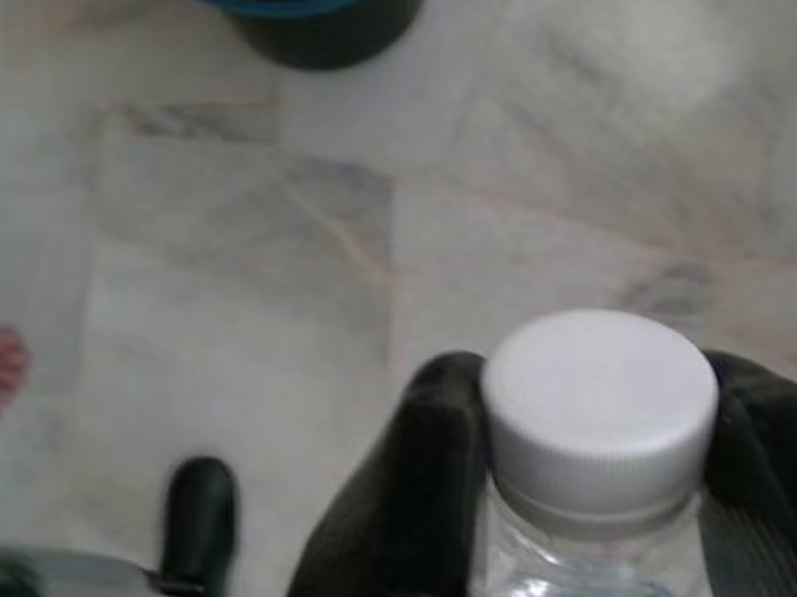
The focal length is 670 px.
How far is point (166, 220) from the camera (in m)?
0.71
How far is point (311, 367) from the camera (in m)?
0.68
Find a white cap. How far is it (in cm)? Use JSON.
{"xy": [602, 397], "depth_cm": 7.8}
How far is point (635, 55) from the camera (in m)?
0.71
